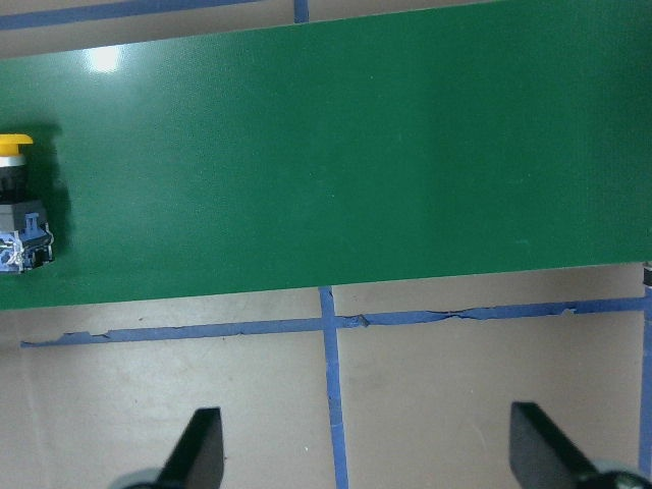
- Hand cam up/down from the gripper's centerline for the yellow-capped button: Up.
